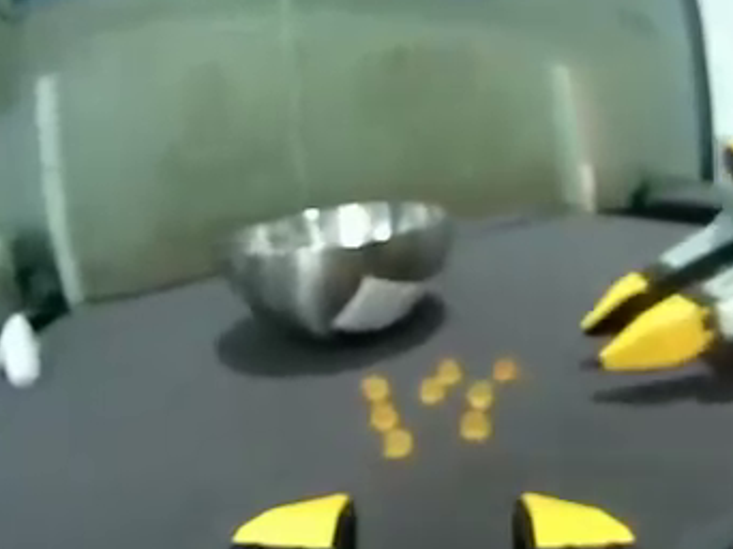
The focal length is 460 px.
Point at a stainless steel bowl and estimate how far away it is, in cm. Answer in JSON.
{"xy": [333, 271], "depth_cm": 28.8}
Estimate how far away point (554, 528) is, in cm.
8.9
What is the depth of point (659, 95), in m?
1.207
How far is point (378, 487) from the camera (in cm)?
19.3
